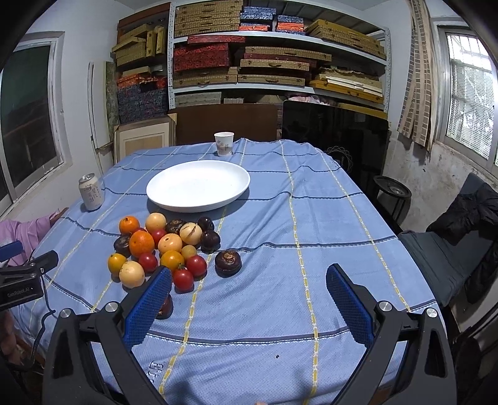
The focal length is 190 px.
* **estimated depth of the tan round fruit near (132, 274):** 8.7 inches
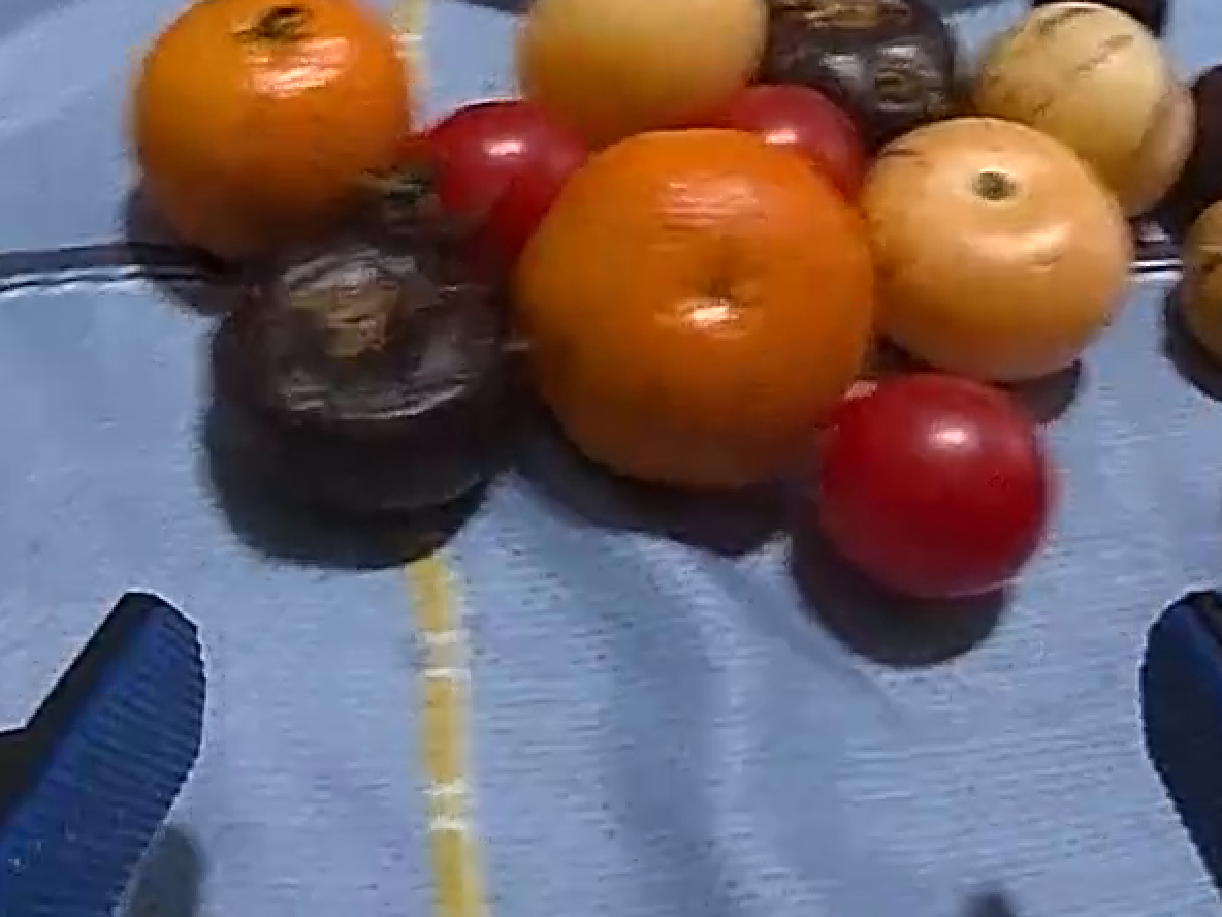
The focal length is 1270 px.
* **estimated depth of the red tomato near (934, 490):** 6.0 inches
